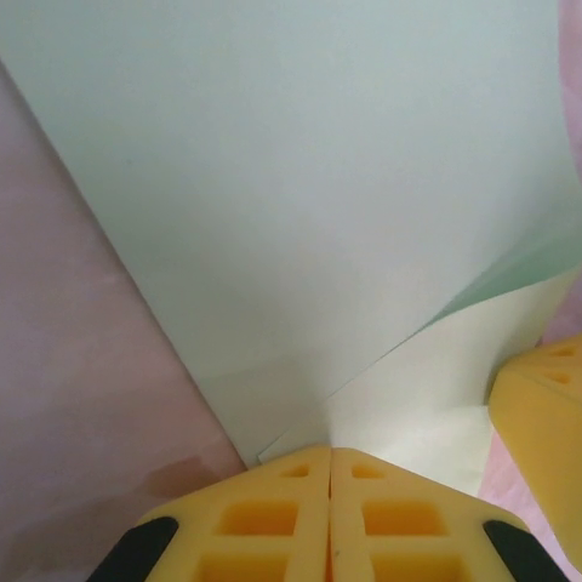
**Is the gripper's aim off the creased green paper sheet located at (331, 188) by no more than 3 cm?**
no

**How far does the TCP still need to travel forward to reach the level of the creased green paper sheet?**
1.0 cm

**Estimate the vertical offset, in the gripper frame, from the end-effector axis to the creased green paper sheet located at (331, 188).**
up: 5.3 cm

